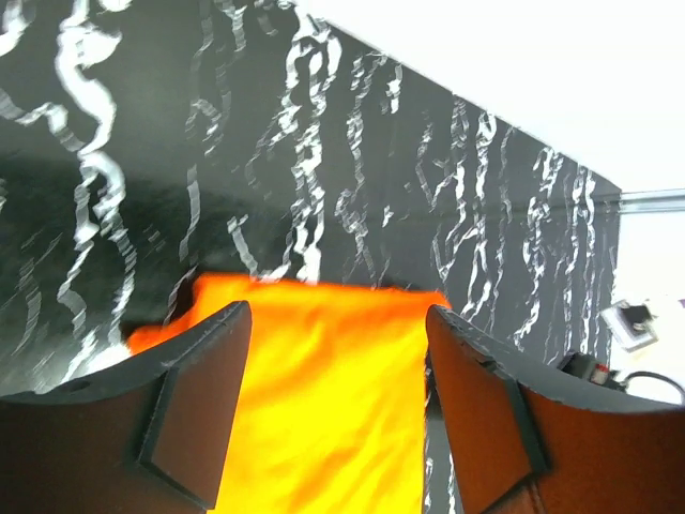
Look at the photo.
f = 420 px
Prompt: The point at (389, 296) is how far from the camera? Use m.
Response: 0.317 meters

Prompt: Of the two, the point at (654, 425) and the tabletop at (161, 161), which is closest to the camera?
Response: The point at (654, 425)

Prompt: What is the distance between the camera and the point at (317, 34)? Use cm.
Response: 29.7 centimeters

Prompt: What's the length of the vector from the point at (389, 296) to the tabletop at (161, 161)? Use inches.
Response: 7.1 inches

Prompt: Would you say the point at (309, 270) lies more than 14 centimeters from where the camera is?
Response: Yes

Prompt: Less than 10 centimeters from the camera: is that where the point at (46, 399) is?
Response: Yes

